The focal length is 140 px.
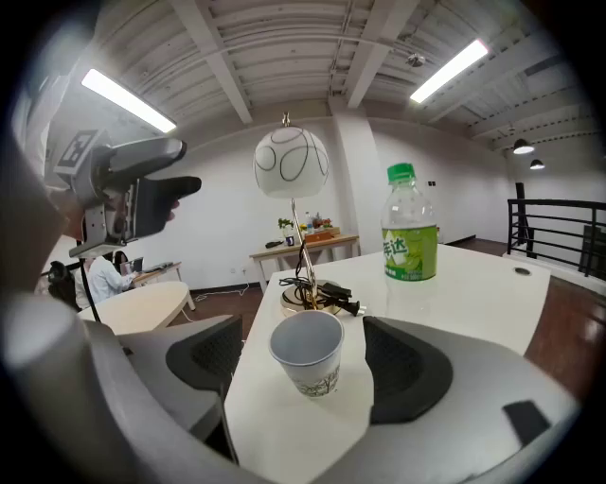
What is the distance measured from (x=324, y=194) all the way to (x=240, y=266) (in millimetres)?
1843

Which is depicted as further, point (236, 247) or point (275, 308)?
point (236, 247)

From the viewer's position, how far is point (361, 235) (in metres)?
2.093

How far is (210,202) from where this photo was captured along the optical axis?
209.6 centimetres

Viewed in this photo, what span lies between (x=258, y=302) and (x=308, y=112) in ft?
10.138

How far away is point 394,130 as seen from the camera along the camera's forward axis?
208.2 cm

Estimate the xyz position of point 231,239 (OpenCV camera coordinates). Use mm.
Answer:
(-1223, -98, 2237)

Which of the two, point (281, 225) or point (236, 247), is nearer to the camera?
point (281, 225)

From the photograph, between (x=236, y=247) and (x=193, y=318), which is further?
(x=236, y=247)

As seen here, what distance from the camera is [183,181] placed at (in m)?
0.167

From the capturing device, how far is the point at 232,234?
7.298 feet

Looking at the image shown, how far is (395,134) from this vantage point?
2.098 meters

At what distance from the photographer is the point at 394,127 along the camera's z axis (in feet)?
6.786

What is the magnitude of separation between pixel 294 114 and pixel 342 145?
0.952 meters

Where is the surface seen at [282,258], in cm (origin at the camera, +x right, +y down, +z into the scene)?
(-36.6, 21.6, 233.1)

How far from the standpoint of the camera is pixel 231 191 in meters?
2.093

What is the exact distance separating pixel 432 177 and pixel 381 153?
4.380ft
